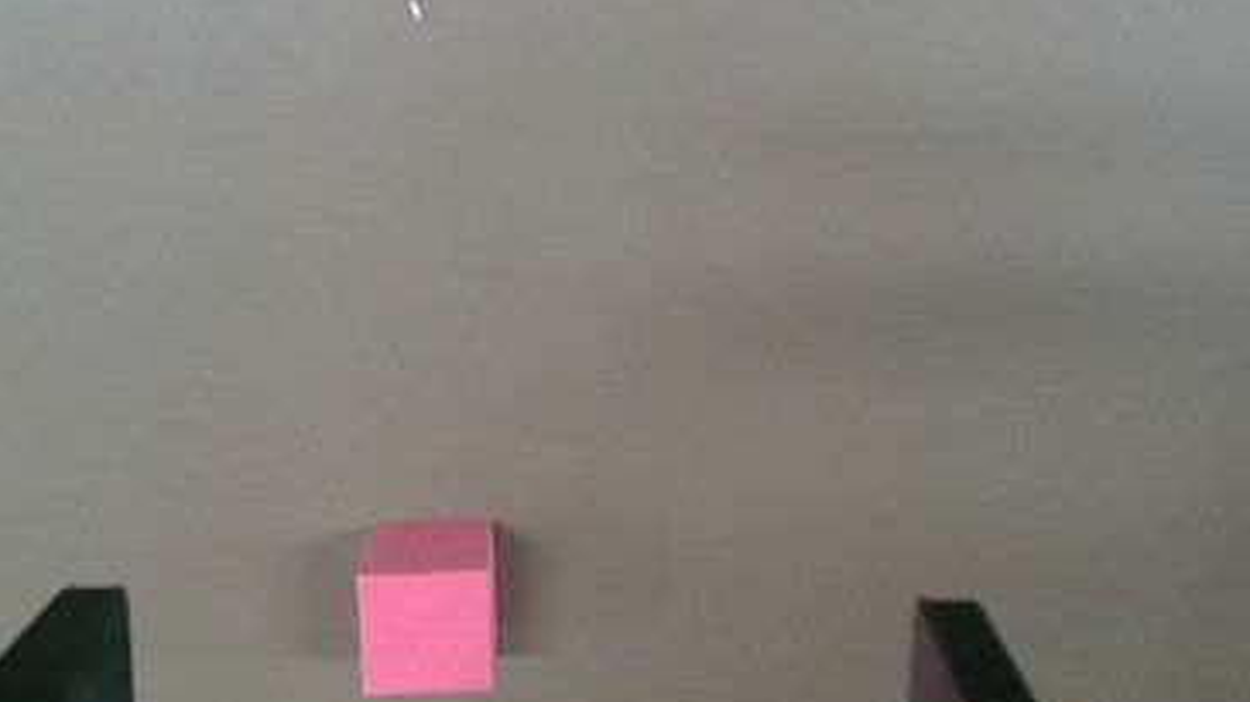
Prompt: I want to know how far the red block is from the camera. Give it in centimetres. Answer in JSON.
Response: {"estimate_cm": 60.9}

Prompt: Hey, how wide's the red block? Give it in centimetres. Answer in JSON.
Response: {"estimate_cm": 6.4}

